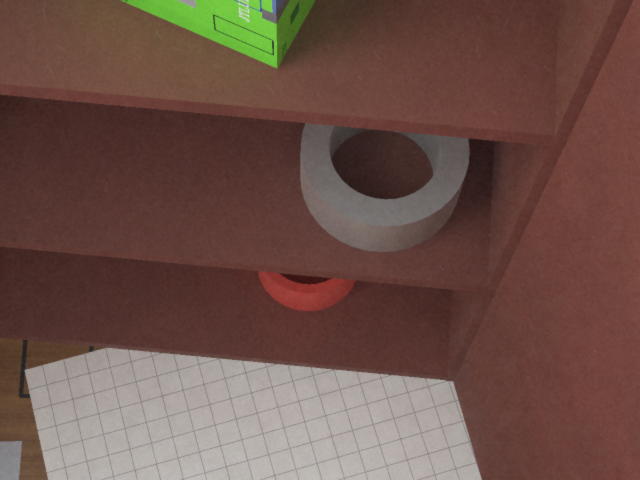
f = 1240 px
> Need depth of the spot at [236, 71] from the camera. Measure in millimetres. Format: JSON
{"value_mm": 647}
> What's the z-distance of the spot at [157, 374] from the camera in millimetres? Format: JSON
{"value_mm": 1083}
> I need to know if the spot at [297, 208] is closer than 500 mm to the camera. Format: JSON
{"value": false}
> Which of the spot at [300, 353] or the spot at [247, 93] is the shorter distance from the camera? Format: JSON
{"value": "spot at [247, 93]"}
> Is the spot at [36, 115] located more distant from the camera compared to the spot at [296, 330]? Format: JSON
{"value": false}
> In three-dimensional space, how far apart are the spot at [157, 374] and the spot at [297, 208] in millimetres? Format: JSON
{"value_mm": 280}
> Please give distance of the spot at [247, 93] from the spot at [236, 71]. Measure in millimetres. Format: JSON
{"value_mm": 14}
> Measure how far the spot at [300, 353] and the spot at [296, 330] are from each other. Measure in millimetres. Format: JSON
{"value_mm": 21}
